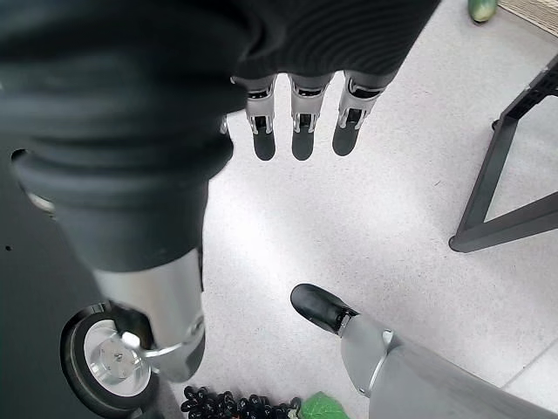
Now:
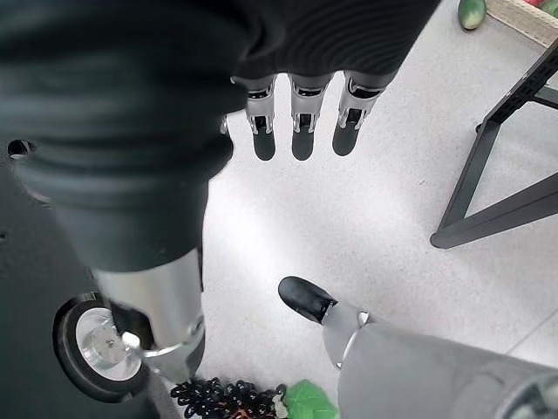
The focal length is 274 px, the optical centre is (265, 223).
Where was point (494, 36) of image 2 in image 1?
[507, 28]
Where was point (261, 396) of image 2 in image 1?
[276, 411]
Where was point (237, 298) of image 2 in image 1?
[248, 307]
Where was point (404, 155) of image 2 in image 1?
[417, 155]
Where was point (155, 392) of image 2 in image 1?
[165, 406]
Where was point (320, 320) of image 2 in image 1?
[336, 331]
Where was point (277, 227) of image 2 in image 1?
[287, 232]
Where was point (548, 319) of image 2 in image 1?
out of view
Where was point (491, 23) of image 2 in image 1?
[502, 14]
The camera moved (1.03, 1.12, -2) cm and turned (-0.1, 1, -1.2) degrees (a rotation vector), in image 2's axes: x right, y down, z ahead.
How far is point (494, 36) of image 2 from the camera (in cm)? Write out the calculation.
In image 1: (507, 28)
Lens distortion: small
Without the rotation = (507, 28) rotated by (0.1, -1, 1.2) degrees = (503, 35)
Disparity in x = 503 - 494 = 9 px, too small to triangulate
Depth by eye ≈ 71.5 cm
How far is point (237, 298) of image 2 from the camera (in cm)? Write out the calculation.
In image 1: (248, 307)
Lens distortion: small
Without the rotation = (248, 307) rotated by (0.1, -1, 1.2) degrees = (241, 306)
Disparity in y = 306 - 298 = 8 px, too small to triangulate
Depth by eye ≈ 61.1 cm
